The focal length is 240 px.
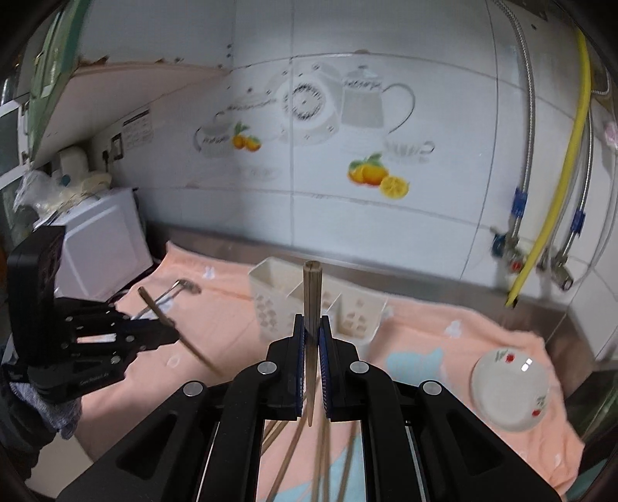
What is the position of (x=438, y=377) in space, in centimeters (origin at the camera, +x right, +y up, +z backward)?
(22.5, -19.9, -33.0)

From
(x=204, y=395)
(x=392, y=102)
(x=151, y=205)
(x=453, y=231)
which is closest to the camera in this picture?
(x=204, y=395)

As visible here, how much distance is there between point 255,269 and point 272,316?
75 millimetres

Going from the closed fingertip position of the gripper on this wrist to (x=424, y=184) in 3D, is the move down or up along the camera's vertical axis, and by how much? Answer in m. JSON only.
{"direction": "up", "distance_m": 0.158}

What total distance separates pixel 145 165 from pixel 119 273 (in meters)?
0.313

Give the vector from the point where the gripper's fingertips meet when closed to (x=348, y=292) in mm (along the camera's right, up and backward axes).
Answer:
(56, -6, -200)

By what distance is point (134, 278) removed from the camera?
1.773ft

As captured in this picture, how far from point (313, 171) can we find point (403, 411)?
37.8 centimetres

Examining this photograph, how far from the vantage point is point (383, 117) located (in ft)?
0.968

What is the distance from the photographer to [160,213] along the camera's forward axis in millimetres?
591

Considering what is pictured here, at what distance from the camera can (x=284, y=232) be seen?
46.9 cm

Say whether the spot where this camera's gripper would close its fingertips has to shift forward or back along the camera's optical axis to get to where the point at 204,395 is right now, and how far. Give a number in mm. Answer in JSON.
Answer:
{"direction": "back", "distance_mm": 66}

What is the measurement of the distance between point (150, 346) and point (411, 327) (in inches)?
16.80

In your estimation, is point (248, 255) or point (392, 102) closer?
point (392, 102)

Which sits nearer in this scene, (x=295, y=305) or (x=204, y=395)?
(x=204, y=395)

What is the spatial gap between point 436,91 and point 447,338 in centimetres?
43.4

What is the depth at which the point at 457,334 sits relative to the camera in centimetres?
38.3

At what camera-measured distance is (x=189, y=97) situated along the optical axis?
37.3 cm

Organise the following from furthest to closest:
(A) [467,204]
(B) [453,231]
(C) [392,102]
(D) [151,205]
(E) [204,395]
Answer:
(D) [151,205] > (B) [453,231] > (A) [467,204] > (C) [392,102] > (E) [204,395]

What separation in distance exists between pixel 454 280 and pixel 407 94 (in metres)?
0.325

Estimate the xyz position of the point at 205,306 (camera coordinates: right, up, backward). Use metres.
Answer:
(-0.224, -0.094, -0.477)

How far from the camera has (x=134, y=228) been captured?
506 millimetres

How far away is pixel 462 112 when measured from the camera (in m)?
0.240

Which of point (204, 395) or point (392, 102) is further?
point (392, 102)

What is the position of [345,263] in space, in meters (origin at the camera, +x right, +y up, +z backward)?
(0.066, -0.002, -0.426)

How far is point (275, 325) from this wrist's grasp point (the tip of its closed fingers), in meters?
0.240

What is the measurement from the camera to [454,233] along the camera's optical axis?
34.1 cm
